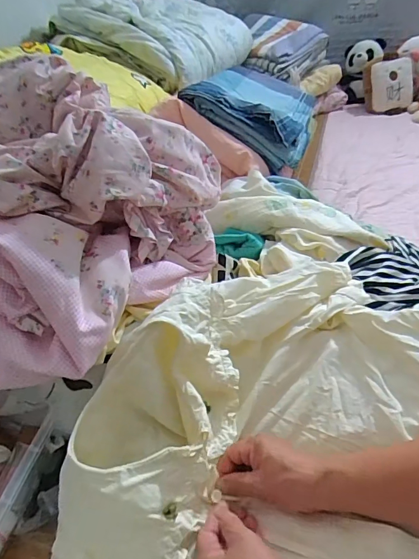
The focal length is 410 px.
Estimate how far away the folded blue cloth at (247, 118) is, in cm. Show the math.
Opposite edges: (192, 84), (295, 168)
True size: about 32.2 cm
Apparent size = sqrt((295 - 192)^2 + (168 - 84)^2) = 133 px
Depth = focal length * true size / apparent size = 410 * 32.2 / 133 = 99.3 cm
